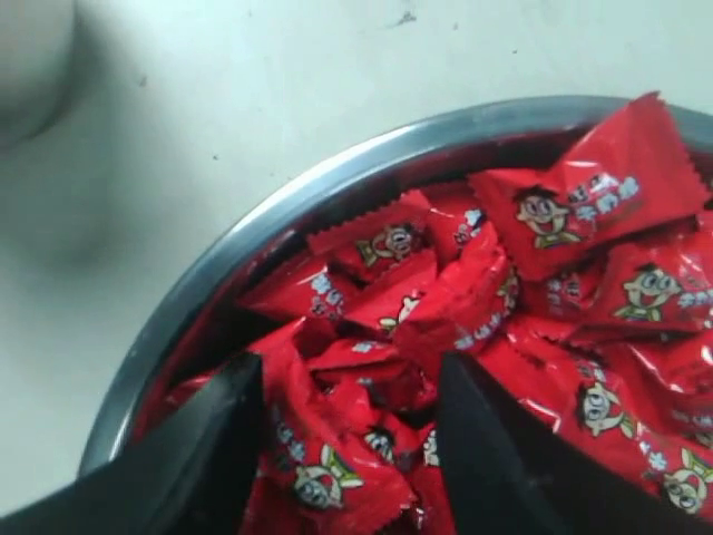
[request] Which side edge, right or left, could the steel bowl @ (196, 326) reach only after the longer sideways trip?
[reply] Right.
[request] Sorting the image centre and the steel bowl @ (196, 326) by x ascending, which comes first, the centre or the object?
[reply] The object.
